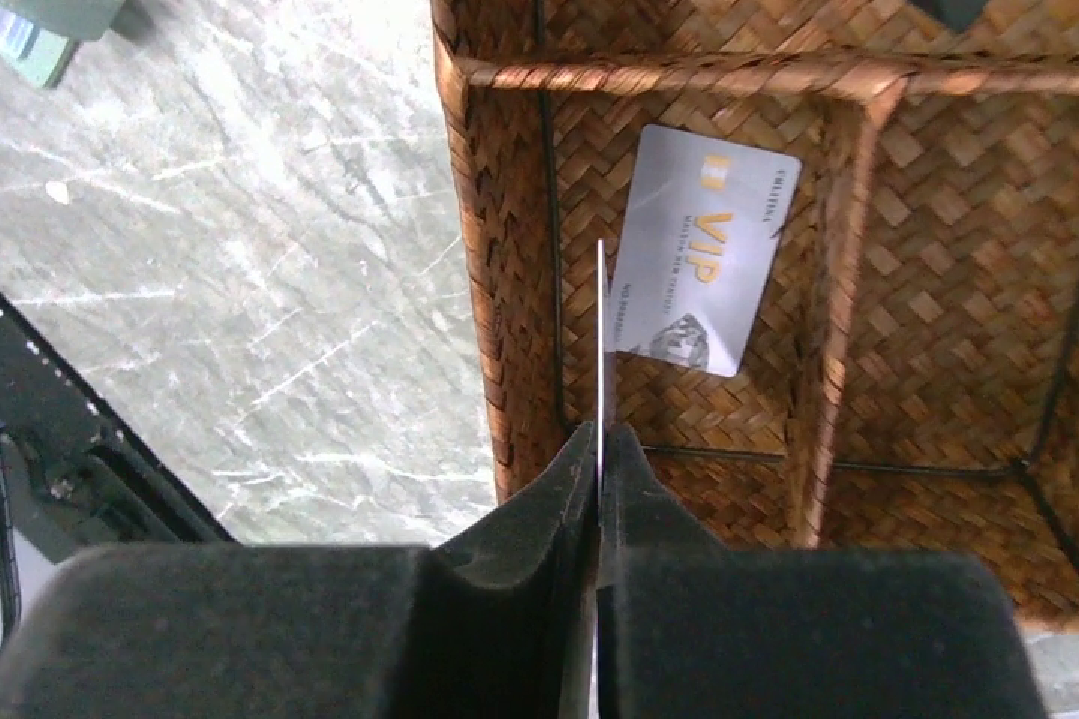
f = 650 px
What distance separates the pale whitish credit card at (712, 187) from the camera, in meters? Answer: Approximately 0.220 m
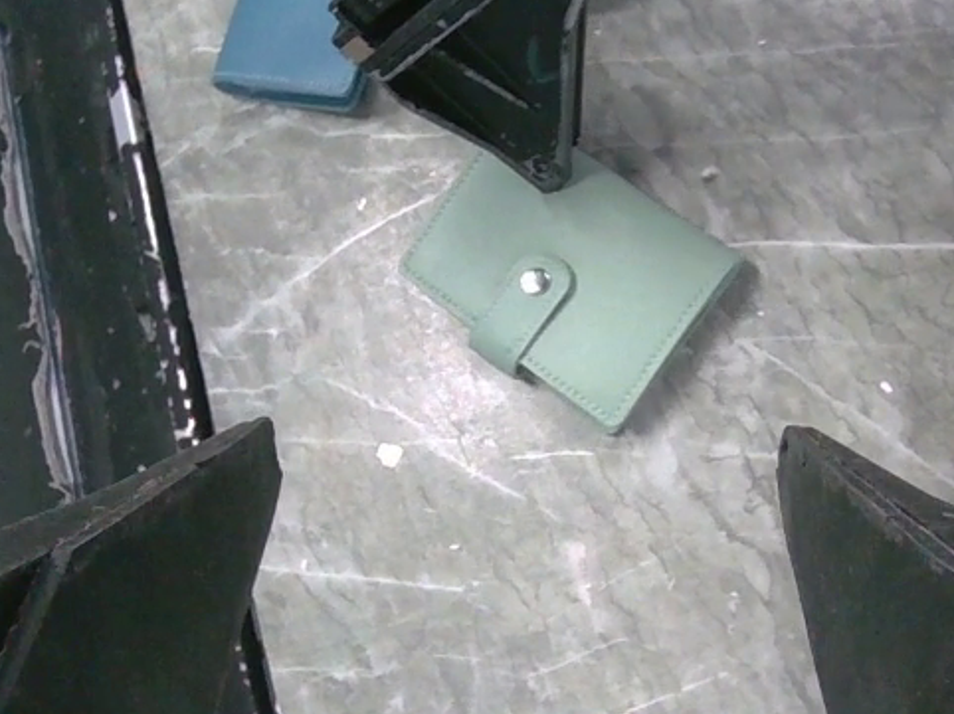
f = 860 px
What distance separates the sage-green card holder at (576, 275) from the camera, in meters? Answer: Approximately 0.306 m
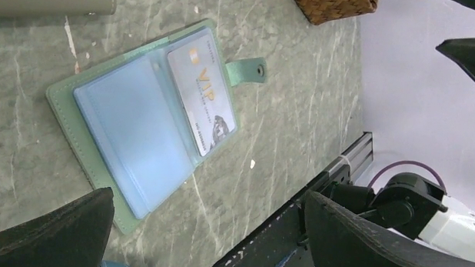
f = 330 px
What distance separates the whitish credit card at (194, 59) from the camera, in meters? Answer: Approximately 0.257 m
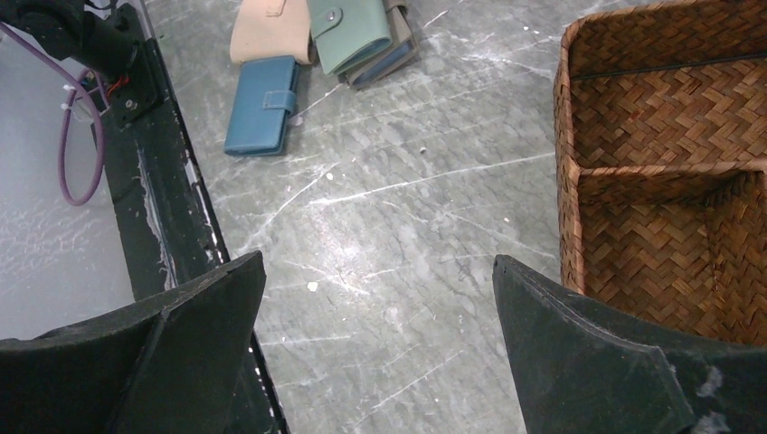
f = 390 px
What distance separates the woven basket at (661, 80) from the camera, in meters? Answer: Approximately 0.304 m
